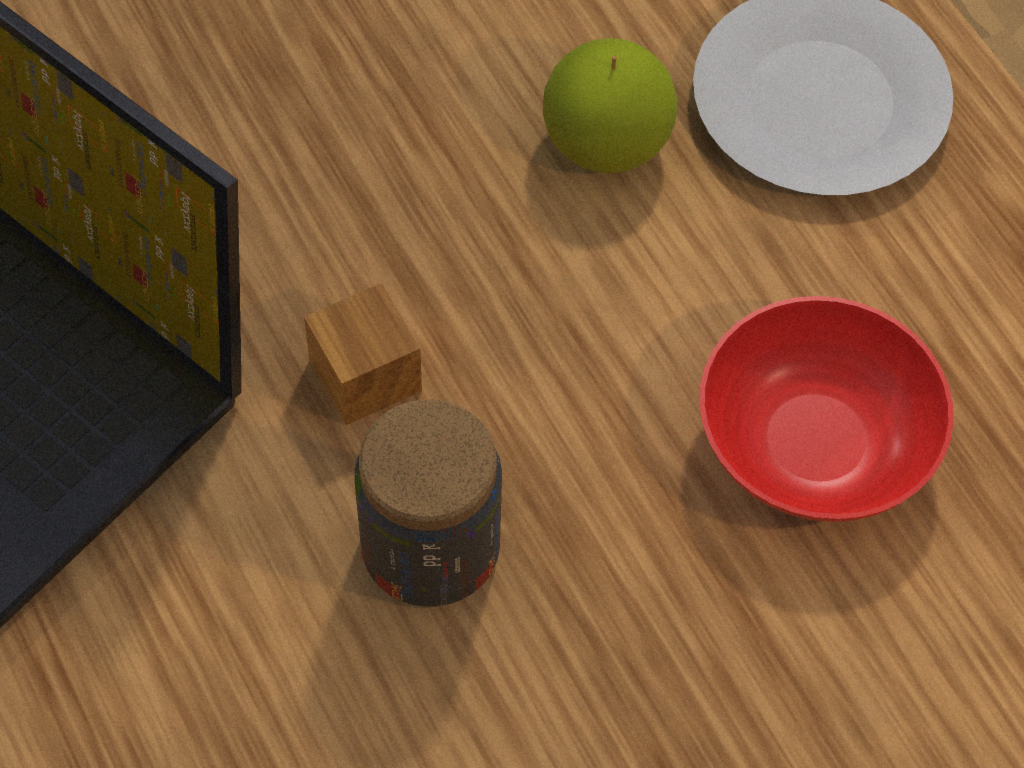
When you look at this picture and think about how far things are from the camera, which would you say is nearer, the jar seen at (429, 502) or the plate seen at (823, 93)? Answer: the jar
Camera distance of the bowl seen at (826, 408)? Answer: about 1.30 m
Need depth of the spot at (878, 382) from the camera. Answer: about 1.30 m
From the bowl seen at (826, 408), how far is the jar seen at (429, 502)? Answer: about 0.28 m
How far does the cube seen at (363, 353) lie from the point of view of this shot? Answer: about 1.26 m
